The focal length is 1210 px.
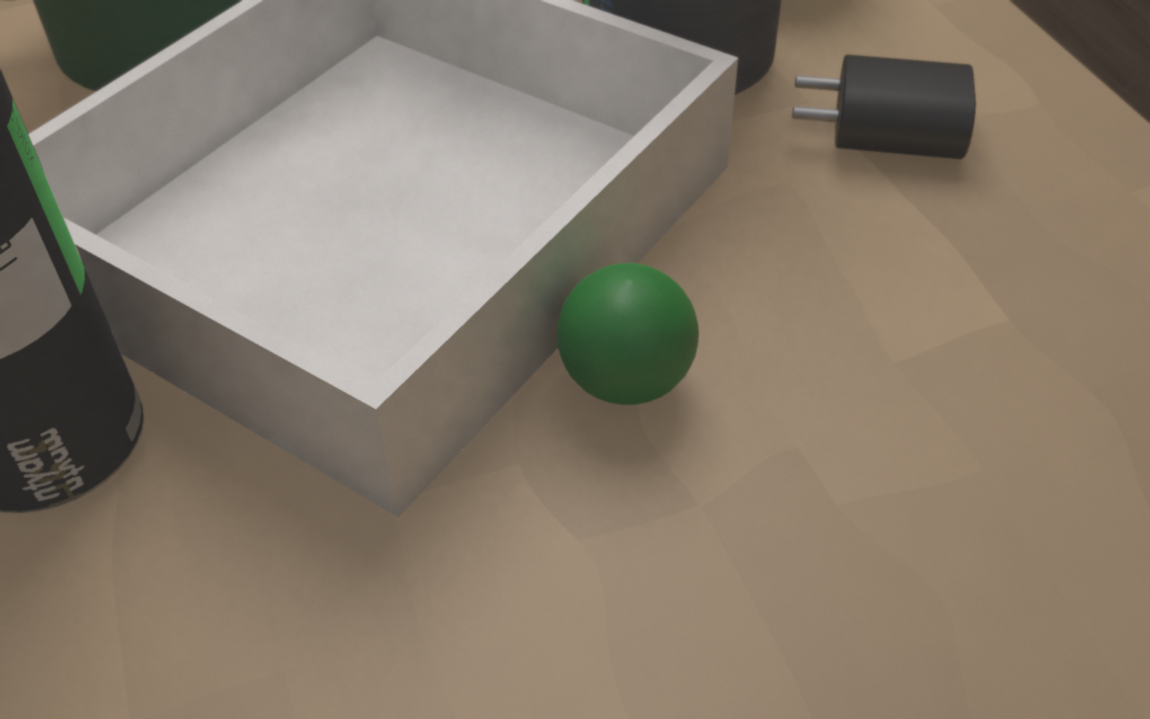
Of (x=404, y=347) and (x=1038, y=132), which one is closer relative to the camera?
(x=404, y=347)

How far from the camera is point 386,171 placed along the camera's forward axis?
419mm

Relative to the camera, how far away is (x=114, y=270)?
0.329 metres

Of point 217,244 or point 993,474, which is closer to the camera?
point 993,474

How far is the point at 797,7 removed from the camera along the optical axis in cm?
49.3

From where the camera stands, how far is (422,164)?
422 mm

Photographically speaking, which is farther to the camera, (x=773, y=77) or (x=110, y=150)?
(x=773, y=77)

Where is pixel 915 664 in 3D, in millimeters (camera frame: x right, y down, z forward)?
(82, 73, 291)

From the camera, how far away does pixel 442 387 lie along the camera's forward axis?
0.314 meters

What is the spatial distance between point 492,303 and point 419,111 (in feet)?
0.492

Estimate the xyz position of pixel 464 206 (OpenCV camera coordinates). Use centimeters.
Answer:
(-3.7, -5.1, 40.6)

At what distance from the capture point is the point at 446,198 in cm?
40.9

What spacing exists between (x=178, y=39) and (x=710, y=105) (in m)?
0.200

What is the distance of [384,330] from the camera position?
36.7cm

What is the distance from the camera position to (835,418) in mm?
344

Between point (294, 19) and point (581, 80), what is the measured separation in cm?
10.6

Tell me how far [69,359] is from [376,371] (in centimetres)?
8.7
